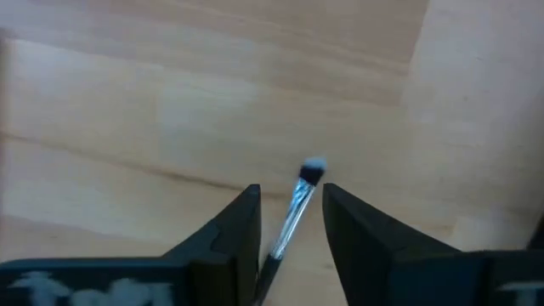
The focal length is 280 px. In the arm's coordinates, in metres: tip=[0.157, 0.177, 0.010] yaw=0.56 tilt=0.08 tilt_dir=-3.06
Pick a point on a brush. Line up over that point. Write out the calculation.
Brush: pixel (299, 204)
Spot straight below the gripper: (296, 168)
Error right in the picture ≈ 0.002 m
Error up in the picture ≈ -0.019 m
Picture right, in the arm's axes = (cos(yaw), sin(yaw)) = (cos(0.56), sin(0.56)) = (0.847, 0.531)
Picture up, in the arm's axes = (-sin(yaw), cos(yaw)) = (-0.531, 0.847)
Move = error right * picture right + error up * picture up = 0.002 * (0.847, 0.531) + (-0.019) * (-0.531, 0.847) = (0.012, -0.015) m
New position = tip + move = (0.157, 0.177) + (0.012, -0.015) = (0.169, 0.162) m
Length of the move = sqrt(0.012^2 + (-0.015)^2) = 0.019 m
Lined up to begin with (within 0.02 m)? 0.019 < 0.02, so yes
